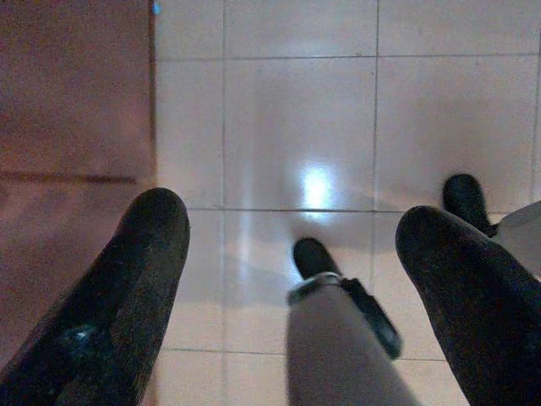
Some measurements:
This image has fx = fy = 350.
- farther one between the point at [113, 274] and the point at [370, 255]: The point at [370, 255].
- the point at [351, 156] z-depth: 0.655 metres.
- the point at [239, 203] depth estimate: 0.681 metres.
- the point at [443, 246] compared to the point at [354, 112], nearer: The point at [443, 246].
